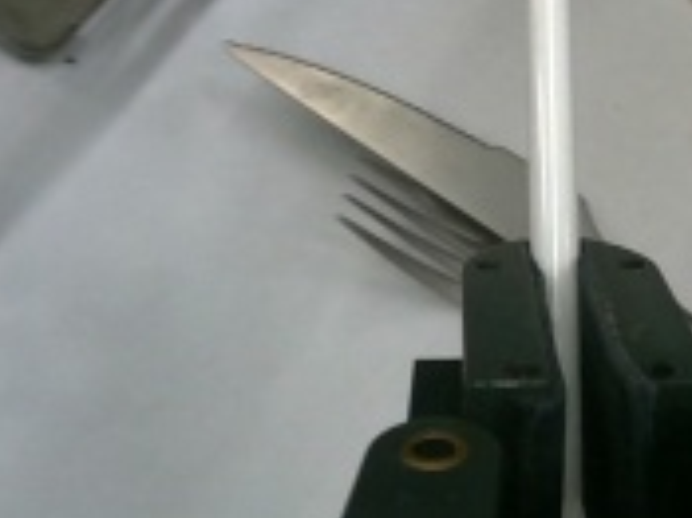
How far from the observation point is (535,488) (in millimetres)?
76

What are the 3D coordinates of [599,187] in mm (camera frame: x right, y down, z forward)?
(69, -19, 225)

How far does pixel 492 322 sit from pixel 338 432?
12.5cm

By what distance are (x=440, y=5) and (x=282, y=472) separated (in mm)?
135

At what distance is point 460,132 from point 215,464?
0.098 m

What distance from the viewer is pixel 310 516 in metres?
0.201

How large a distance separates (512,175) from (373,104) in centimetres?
3.8

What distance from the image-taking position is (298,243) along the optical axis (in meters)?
0.223

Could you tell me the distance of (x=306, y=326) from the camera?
0.216m

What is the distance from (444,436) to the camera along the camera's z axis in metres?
0.073

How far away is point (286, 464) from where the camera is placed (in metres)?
0.205

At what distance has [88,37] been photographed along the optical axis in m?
0.243

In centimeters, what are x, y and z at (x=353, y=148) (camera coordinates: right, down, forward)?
(0.3, -2.9, 23.0)

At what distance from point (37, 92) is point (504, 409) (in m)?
0.195

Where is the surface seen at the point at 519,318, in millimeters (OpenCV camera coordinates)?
(18, 6, 88)

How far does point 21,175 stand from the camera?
231 mm

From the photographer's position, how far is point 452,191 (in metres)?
0.208

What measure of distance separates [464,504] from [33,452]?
0.167 meters

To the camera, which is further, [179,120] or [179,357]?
[179,120]
